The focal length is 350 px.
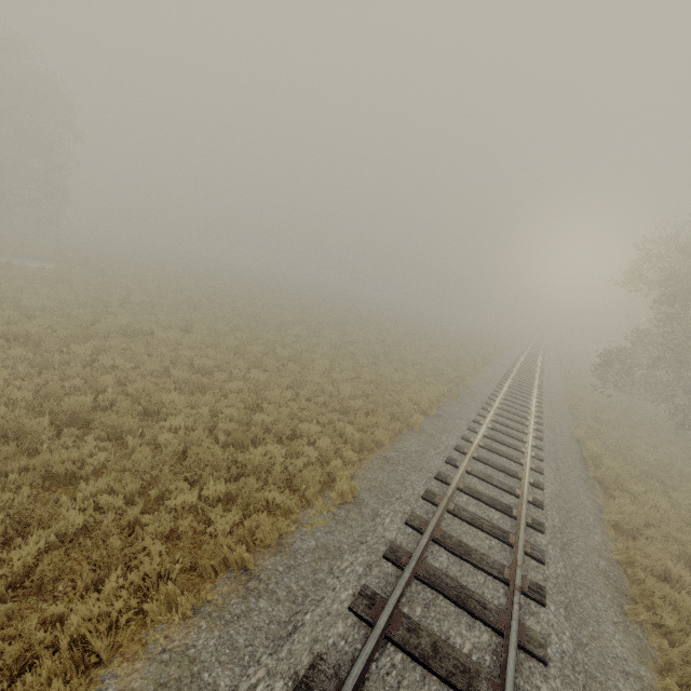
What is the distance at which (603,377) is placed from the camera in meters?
22.3

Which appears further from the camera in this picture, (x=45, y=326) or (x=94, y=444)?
(x=45, y=326)

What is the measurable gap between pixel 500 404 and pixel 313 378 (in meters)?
9.19

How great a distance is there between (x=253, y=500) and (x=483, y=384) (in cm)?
1674

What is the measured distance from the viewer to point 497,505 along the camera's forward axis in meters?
7.99

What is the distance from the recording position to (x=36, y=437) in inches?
280

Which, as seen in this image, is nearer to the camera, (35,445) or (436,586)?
(436,586)

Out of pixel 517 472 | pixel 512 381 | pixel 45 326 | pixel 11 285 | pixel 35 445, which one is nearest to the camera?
pixel 35 445

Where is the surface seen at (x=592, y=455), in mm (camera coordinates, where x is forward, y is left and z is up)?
(13555, -9679, -4299)

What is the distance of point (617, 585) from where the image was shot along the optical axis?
22.6ft

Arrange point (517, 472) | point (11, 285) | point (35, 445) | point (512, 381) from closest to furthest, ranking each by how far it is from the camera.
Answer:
point (35, 445) → point (517, 472) → point (11, 285) → point (512, 381)

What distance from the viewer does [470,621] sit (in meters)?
5.02

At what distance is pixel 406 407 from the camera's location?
1343 centimetres

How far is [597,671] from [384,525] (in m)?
3.51

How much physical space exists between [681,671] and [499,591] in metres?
3.31

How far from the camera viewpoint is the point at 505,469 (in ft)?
32.6

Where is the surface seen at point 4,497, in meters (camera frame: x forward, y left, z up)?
(5.50, 5.42, -2.41)

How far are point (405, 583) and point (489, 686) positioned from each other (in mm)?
1394

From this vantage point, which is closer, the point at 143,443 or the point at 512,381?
the point at 143,443

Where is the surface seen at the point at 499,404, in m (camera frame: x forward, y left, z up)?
(16.59, -7.39, -2.83)

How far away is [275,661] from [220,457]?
4272 mm

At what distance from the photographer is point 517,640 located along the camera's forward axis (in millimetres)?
4656
